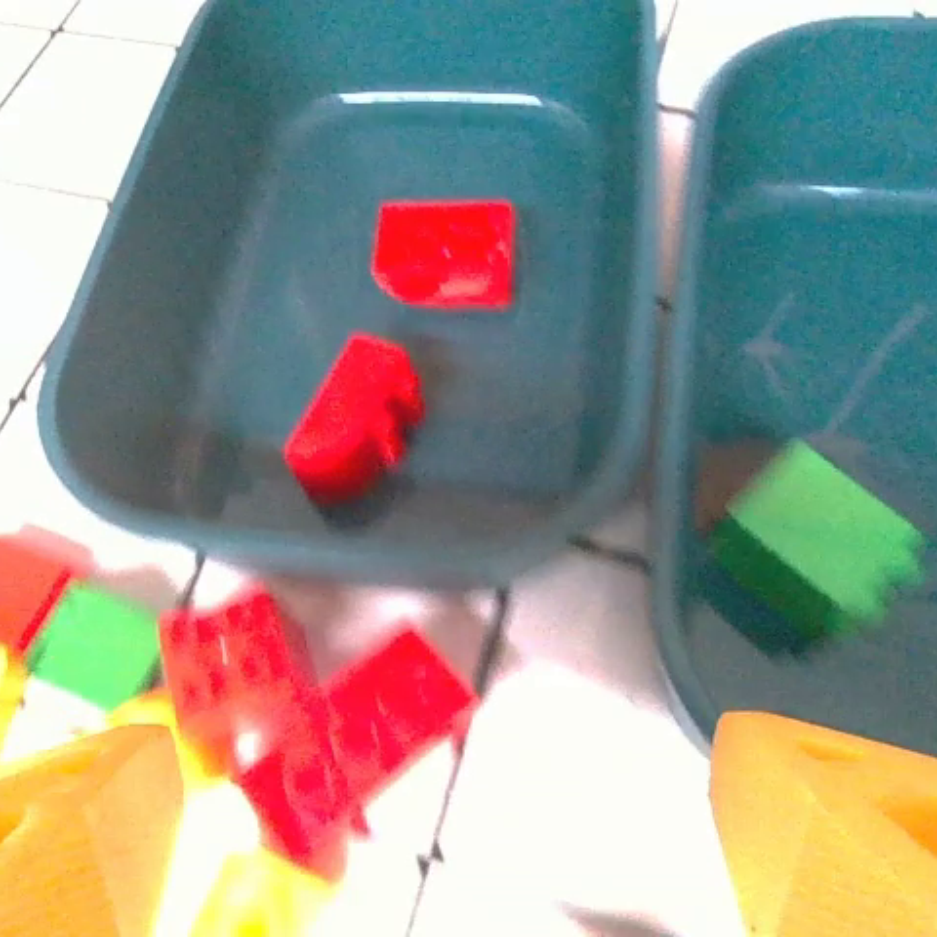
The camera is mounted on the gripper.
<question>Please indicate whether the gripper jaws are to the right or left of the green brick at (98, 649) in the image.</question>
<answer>Right.</answer>
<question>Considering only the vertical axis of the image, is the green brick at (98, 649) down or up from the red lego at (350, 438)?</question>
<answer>Down.</answer>
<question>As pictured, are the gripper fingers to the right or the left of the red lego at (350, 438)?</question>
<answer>Right.</answer>
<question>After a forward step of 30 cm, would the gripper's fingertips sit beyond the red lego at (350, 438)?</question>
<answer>Yes.</answer>
